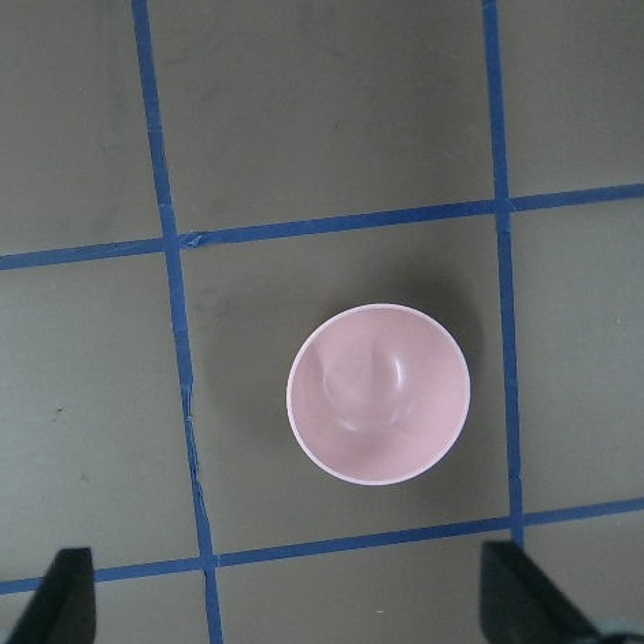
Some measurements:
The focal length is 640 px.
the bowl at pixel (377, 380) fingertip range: 313 mm
